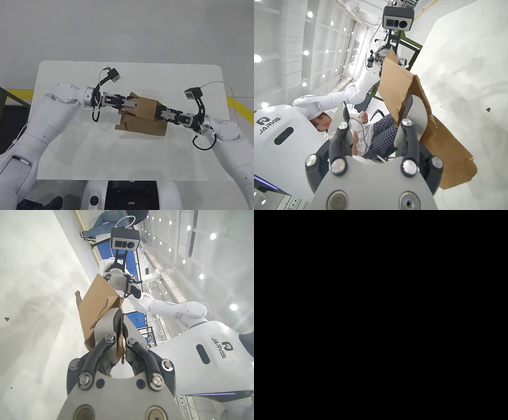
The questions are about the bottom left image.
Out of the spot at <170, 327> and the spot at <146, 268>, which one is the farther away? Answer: spot at <146, 268>
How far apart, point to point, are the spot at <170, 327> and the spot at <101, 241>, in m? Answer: 4.55
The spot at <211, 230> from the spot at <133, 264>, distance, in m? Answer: 2.50
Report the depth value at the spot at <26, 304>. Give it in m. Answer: 0.21
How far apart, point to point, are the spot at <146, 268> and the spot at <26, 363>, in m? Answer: 6.52
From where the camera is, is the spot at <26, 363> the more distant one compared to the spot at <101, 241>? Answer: no
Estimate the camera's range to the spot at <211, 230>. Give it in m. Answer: 2.39
